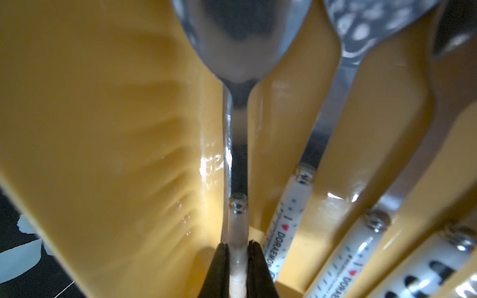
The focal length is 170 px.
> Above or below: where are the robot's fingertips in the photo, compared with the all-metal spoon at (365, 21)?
Below.
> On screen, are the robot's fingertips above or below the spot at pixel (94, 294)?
Above.
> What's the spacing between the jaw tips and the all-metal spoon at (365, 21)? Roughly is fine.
About 104 millimeters.
